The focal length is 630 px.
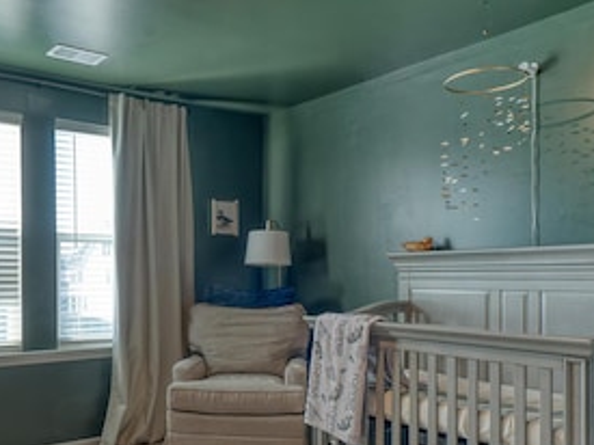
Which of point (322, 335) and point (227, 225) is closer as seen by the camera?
point (322, 335)

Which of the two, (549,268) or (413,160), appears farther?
(413,160)

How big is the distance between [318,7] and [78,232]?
2004 millimetres

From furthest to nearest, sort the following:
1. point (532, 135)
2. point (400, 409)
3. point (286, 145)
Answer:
point (286, 145)
point (532, 135)
point (400, 409)

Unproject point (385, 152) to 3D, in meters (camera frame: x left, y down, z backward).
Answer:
(-0.52, -0.41, -3.99)

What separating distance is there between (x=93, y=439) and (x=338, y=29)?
2.79 metres

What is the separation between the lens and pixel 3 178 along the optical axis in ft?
11.8

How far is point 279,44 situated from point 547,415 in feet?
7.33

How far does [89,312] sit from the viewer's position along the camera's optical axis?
3.90 metres

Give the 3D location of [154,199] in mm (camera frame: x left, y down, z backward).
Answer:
(953, -142, -4102)

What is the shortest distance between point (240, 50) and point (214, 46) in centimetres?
16

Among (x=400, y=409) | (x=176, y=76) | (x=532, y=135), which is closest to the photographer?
(x=400, y=409)

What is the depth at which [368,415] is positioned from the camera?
2.85 meters

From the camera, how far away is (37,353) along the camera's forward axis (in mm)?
3601

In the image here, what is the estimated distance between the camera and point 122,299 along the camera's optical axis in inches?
152

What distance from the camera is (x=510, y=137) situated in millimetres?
3355

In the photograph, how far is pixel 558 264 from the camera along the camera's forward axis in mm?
2970

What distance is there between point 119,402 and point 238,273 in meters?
1.32

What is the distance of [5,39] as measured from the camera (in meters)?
3.15

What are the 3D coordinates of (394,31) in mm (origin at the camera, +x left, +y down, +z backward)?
(-463, -934, -3297)

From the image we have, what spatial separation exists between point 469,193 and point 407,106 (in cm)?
71

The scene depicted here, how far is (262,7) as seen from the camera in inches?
116
